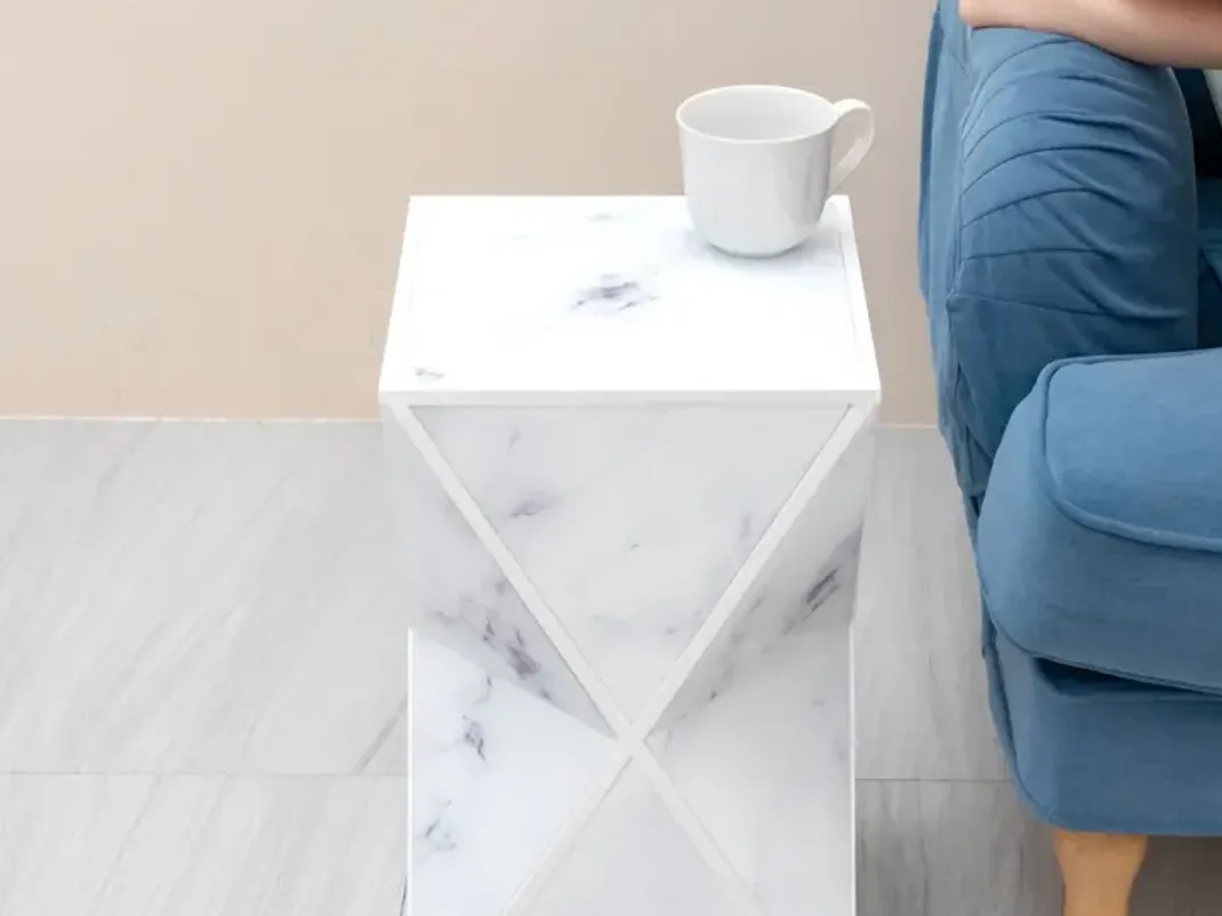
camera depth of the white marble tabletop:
1.70 meters.
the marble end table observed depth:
1.68 meters.
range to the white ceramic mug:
1.69 meters.
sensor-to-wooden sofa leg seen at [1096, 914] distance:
1.79 meters.
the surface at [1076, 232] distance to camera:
1.67 meters.
